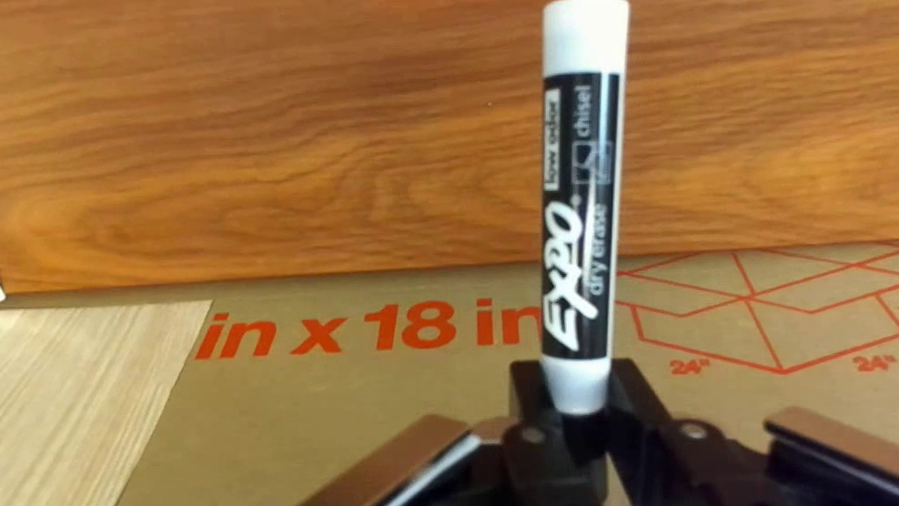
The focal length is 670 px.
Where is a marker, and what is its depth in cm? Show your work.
Pixel: (582, 215)
Edges: (543, 208), (619, 208)
Span in pixels = 619 - 543 = 76 px
Physical span ≈ 1.6 cm
Distance from the camera = focal length · physical span / span in pixels = 670 · 1.6 / 76 = 14.1 cm
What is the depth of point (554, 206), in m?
0.14
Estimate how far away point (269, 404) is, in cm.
26.0
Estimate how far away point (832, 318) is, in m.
0.26
